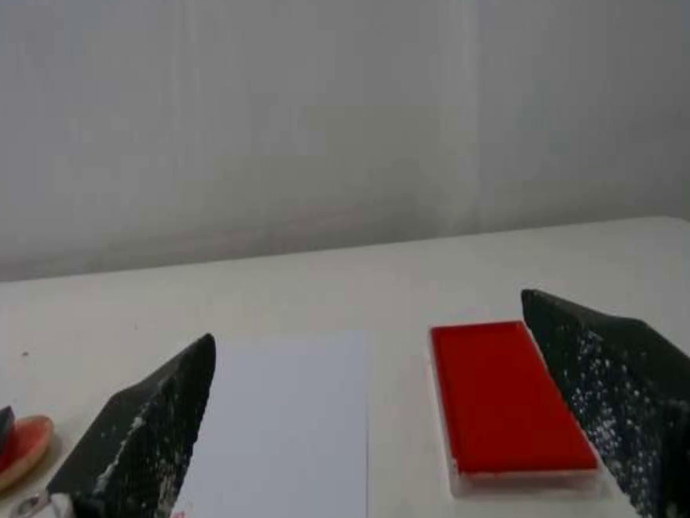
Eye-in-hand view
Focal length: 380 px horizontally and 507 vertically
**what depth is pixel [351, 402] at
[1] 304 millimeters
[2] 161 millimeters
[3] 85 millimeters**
[1] 304 millimeters

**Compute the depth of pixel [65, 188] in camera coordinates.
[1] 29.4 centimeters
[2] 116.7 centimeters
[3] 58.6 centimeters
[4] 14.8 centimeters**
[3] 58.6 centimeters

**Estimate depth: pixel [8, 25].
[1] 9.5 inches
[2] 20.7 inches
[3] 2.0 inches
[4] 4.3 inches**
[2] 20.7 inches

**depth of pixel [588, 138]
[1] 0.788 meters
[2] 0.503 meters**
[2] 0.503 meters

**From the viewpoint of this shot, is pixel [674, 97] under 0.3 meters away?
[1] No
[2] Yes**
[1] No

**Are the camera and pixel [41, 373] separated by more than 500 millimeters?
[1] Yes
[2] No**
[2] No

